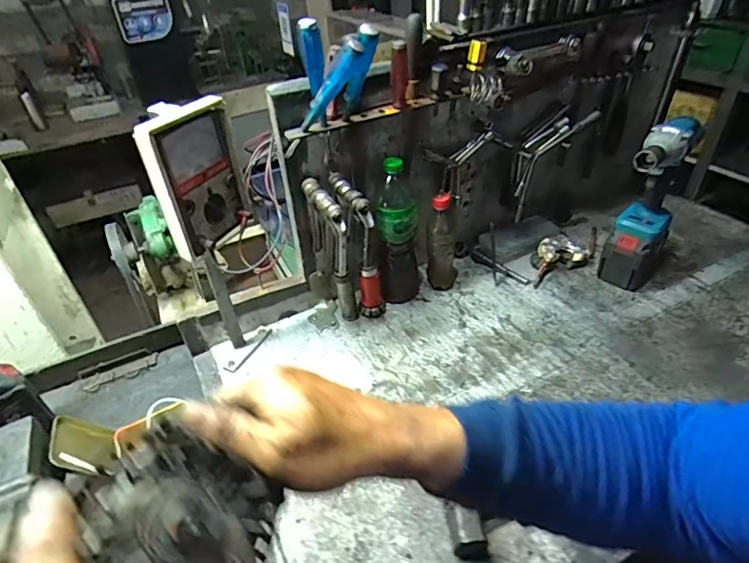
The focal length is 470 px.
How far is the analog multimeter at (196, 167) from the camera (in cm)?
59.4
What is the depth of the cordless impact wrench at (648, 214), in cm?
79.4
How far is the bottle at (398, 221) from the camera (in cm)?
81.1
